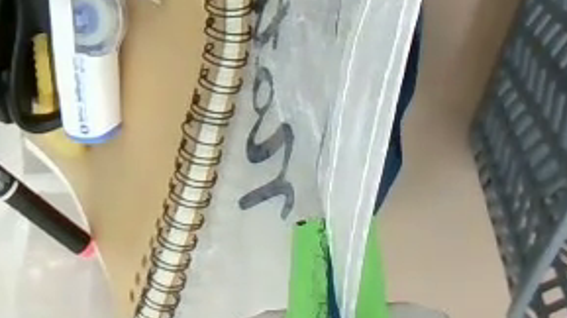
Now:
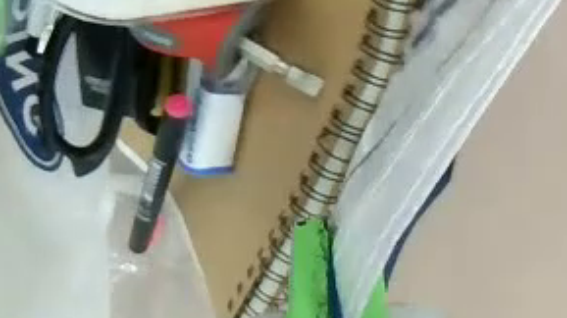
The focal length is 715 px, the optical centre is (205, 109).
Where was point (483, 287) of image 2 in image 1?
[421, 249]
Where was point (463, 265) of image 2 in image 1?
[396, 228]
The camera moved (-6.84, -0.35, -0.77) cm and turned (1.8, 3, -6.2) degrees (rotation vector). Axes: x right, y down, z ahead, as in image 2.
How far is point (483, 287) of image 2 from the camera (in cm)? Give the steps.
In image 1: (421, 249)
Lens distortion: too large to triangulate
Estimated depth ~ 36.5 cm
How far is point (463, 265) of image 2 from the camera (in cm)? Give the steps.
In image 1: (396, 228)
Lens distortion: too large to triangulate
Estimated depth ~ 36.2 cm
